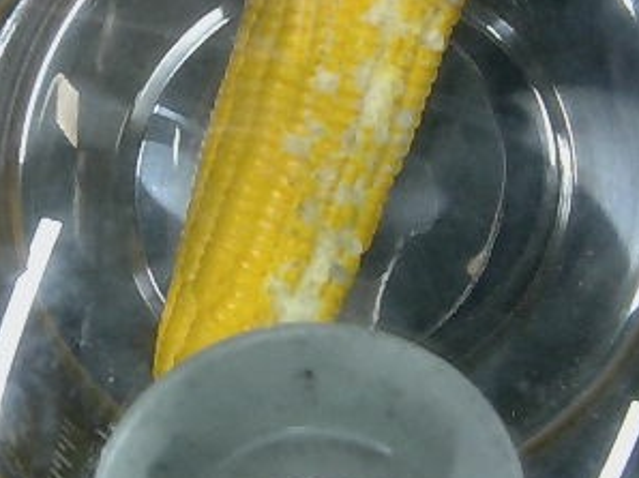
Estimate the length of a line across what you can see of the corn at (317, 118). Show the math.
Physical size ≈ 4.9 cm
Endpoints: (221, 88), (409, 148)
Apparent size = sqrt((409 - 221)^2 + (148 - 88)^2) = 197 px
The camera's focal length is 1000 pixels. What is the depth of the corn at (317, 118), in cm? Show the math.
Depth = focal length * physical size / apparent size = 1000 * 4.9 / 197 = 24.9 cm
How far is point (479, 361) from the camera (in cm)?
30.3
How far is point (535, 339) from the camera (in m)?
0.298
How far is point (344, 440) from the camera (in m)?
0.144
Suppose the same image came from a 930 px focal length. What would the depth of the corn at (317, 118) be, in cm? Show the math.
Depth = focal length * physical size / apparent size = 930 * 4.9 / 197 = 23.1 cm
